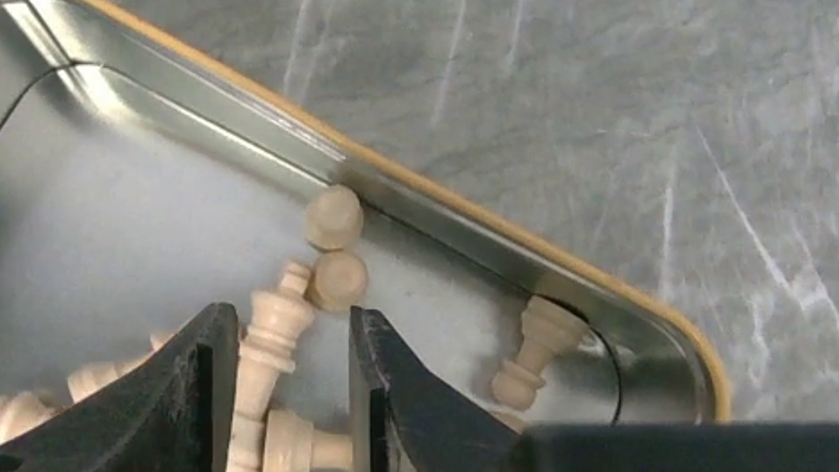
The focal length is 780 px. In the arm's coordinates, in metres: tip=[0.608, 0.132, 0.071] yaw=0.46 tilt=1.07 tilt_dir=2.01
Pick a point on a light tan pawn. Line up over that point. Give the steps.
Light tan pawn: at (337, 217)
Where the gripper would land: (294, 341)
Gap right in the image: about 0.010 m
Gap up in the image: about 0.030 m
Image right, in the arm's axes = (cos(yaw), sin(yaw)) = (cos(0.46), sin(0.46)) = (0.896, 0.444)
Image up, in the arm's axes = (-sin(yaw), cos(yaw)) = (-0.444, 0.896)
Move = gap right * image right + gap up * image up = 0.010 * (0.896, 0.444) + 0.030 * (-0.444, 0.896) = (-0.004, 0.031) m
Target = tip + move = (0.608, 0.132) + (-0.004, 0.031) = (0.604, 0.163) m
Length of the move = sqrt((-0.004)^2 + 0.031^2) = 0.031 m
Lined up to begin with (within 0.02 m)? 0.031 >= 0.02, so no
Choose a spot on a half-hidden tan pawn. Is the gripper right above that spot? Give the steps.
Half-hidden tan pawn: at (551, 328)
Where the gripper would land: (294, 341)
Gap right in the image: about 0.063 m
Gap up in the image: about 0.003 m
Image right, in the arm's axes = (cos(yaw), sin(yaw)) = (cos(0.46), sin(0.46)) = (0.896, 0.444)
Image up, in the arm's axes = (-sin(yaw), cos(yaw)) = (-0.444, 0.896)
Move = gap right * image right + gap up * image up = 0.063 * (0.896, 0.444) + 0.003 * (-0.444, 0.896) = (0.055, 0.031) m
Target = tip + move = (0.608, 0.132) + (0.055, 0.031) = (0.663, 0.163) m
Length of the move = sqrt(0.055^2 + 0.031^2) = 0.063 m
Lined up (within 0.02 m)? 0.063 >= 0.02, so no
